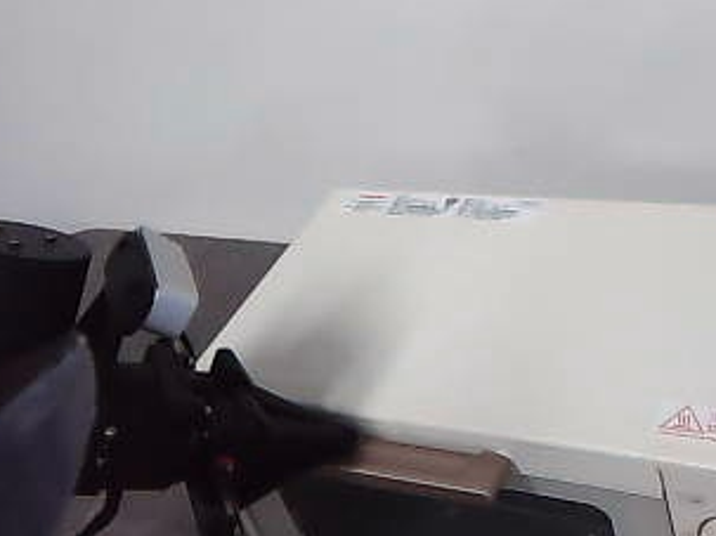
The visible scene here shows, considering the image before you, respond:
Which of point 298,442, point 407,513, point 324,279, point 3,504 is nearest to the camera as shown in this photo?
point 3,504

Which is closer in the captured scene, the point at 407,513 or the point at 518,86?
the point at 407,513

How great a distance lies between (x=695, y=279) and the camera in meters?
0.601

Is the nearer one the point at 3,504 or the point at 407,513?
the point at 3,504

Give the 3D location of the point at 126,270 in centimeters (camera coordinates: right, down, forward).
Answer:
(-11.2, 0.0, 53.9)

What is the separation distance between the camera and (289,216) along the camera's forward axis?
111.0cm

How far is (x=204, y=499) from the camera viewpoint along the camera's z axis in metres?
0.574

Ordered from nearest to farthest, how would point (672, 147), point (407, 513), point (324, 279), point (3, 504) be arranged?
point (3, 504)
point (407, 513)
point (324, 279)
point (672, 147)

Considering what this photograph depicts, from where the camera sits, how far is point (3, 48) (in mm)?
1143

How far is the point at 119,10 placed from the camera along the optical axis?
3.394 ft

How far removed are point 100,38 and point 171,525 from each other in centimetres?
48.5

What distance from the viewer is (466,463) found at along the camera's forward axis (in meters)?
0.561

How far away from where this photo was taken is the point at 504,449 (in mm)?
556

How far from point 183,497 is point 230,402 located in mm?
337

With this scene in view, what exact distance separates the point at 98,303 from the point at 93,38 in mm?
598

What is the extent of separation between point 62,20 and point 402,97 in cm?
37.1

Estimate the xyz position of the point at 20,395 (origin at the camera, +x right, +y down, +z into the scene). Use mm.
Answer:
(-33, 12, 113)

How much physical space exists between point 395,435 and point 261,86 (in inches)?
20.10

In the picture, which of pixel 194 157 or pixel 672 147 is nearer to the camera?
pixel 672 147

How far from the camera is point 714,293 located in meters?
0.586

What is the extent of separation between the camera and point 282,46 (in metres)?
0.967

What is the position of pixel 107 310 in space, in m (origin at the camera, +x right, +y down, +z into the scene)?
(-0.120, 0.020, 0.539)

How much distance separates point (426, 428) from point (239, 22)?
0.525 m
